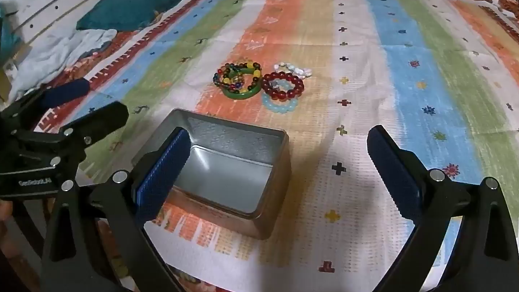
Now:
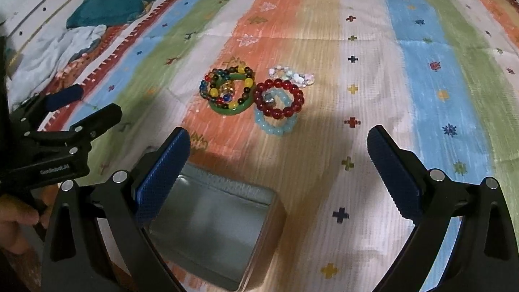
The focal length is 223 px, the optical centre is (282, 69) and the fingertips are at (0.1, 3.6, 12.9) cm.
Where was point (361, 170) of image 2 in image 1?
[354, 136]
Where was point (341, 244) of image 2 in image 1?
[341, 192]
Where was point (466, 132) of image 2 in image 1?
[444, 111]
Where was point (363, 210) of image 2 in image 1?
[357, 165]
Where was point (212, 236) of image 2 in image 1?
[226, 189]
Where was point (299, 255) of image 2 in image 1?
[304, 204]
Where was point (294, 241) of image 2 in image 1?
[299, 193]
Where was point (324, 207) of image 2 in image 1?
[323, 163]
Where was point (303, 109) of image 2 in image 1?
[303, 94]
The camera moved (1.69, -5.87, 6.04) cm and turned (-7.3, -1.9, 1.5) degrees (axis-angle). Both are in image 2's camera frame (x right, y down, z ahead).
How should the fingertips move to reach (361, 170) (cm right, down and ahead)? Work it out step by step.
Same point in image 1: (354, 136)
Lens distortion: too large to triangulate
Estimated depth ~ 20.8 cm
Right of the camera ~ 8.4 cm
Down from the camera ~ 10.7 cm
From the fingertips = (right, down, depth) - fingertips = (8.4, 10.7, 20.8) - (0.1, 3.6, 12.9) = (8.3, 7.1, 7.9) cm
Between the fingers? no
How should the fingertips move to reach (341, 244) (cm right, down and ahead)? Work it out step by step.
Same point in image 1: (341, 192)
Lens distortion: too large to triangulate
Estimated depth ~ 15.3 cm
Right of the camera ~ 5.4 cm
Down from the camera ~ 16.0 cm
From the fingertips = (right, down, depth) - fingertips = (5.4, 16.0, 15.3) - (0.1, 3.6, 12.9) = (5.3, 12.4, 2.4) cm
Between the fingers? no
